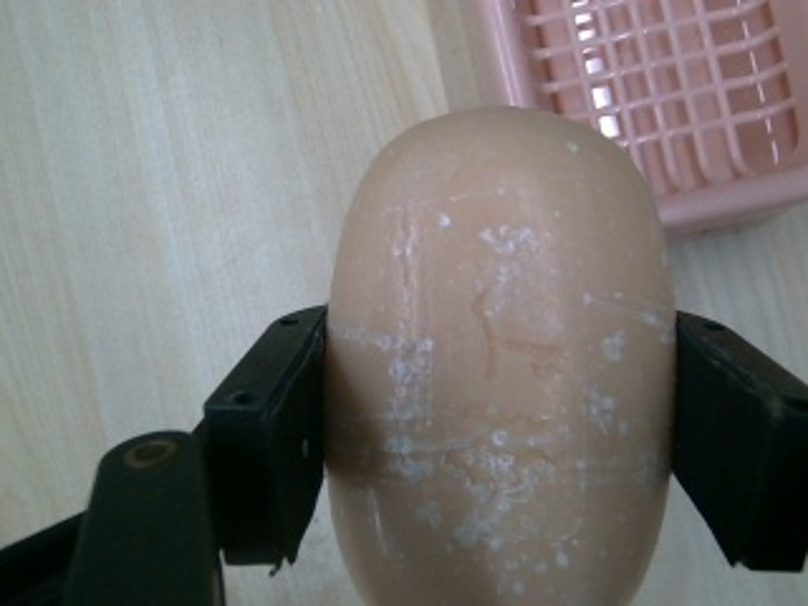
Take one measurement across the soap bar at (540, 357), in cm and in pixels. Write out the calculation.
Physical size ≈ 5.1 cm
Opposite edges: (326, 357), (672, 357)
Apparent size = 672 - 326 = 346 px
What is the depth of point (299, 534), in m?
0.075
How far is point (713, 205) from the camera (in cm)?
12.9
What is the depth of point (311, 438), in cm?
8.0
